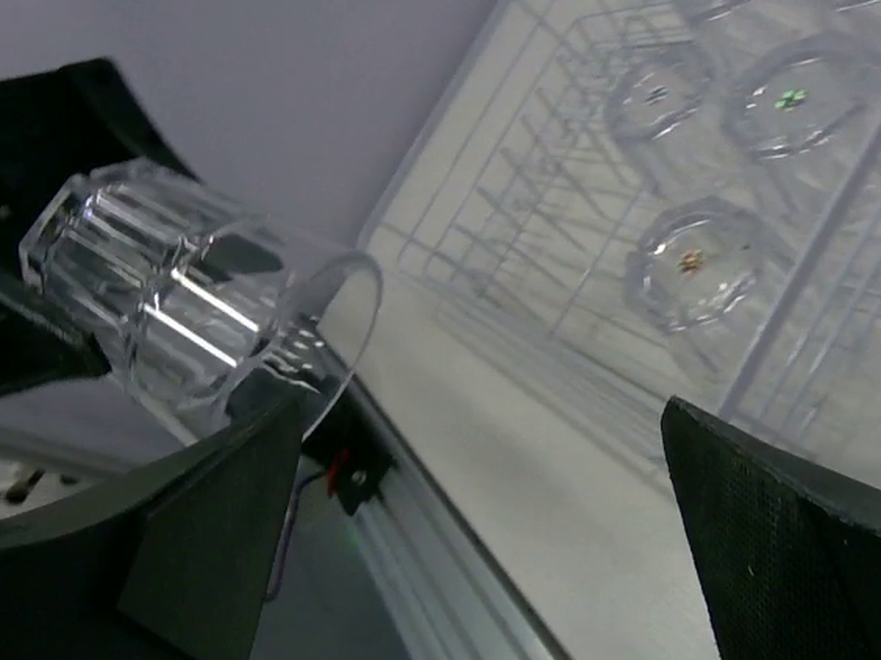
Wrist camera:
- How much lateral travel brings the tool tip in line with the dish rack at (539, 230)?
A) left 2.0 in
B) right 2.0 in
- B)
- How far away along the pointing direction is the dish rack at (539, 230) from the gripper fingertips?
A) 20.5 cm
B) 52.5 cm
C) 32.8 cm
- C)
